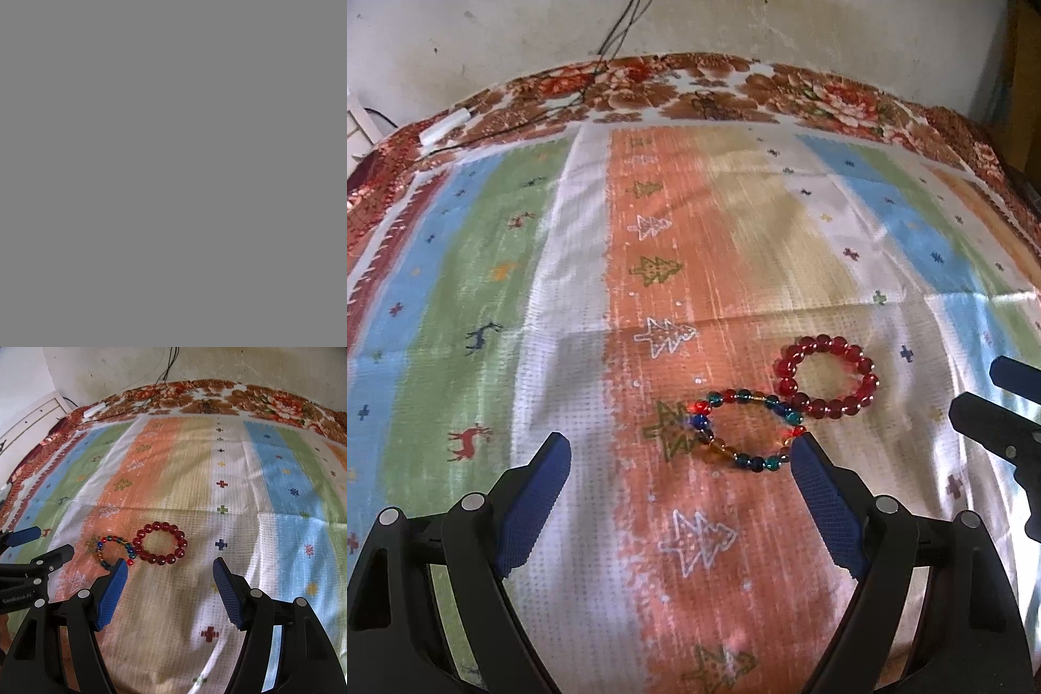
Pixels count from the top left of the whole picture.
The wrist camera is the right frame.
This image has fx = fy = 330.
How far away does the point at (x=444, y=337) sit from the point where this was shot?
21.5 centimeters

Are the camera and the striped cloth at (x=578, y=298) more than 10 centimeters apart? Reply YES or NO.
YES

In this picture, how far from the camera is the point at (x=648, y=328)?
23.3 centimeters

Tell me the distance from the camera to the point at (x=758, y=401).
20.6 centimeters

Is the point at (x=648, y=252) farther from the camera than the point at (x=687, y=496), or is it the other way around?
the point at (x=648, y=252)

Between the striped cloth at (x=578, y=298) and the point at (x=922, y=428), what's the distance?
28.2 centimeters

